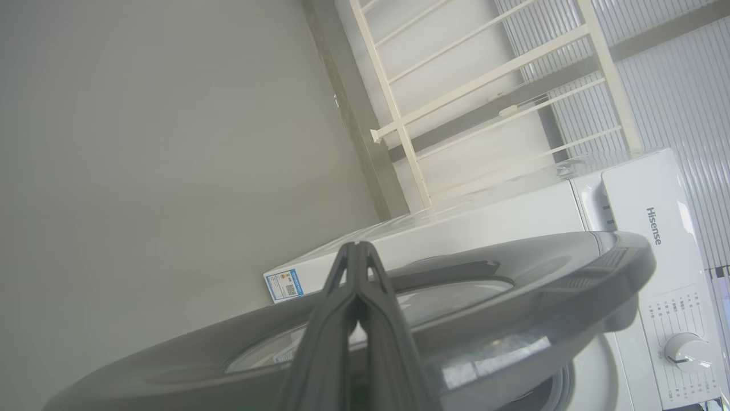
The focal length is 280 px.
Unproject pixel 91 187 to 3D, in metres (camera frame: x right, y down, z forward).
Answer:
(-0.487, -0.024, 0.470)

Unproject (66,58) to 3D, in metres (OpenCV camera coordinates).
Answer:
(-0.569, -0.273, 0.486)

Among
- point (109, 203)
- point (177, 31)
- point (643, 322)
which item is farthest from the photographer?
point (177, 31)

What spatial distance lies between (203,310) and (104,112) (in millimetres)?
446

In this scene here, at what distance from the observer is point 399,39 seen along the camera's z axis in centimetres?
103.6

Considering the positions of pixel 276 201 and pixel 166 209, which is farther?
pixel 276 201

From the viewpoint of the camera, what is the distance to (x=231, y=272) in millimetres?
653

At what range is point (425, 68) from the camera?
101.9 cm

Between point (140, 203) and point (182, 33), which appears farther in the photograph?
point (182, 33)

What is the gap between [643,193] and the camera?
35.0cm

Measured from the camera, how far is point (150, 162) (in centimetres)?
57.2

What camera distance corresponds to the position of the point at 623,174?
1.175 ft

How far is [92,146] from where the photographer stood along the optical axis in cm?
48.7

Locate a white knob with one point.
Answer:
[681,349]

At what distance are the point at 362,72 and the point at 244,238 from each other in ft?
2.98

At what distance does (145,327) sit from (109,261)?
0.13 meters

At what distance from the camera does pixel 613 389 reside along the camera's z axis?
15.29 inches

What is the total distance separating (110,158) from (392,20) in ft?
3.26

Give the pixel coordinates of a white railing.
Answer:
(455, 103)
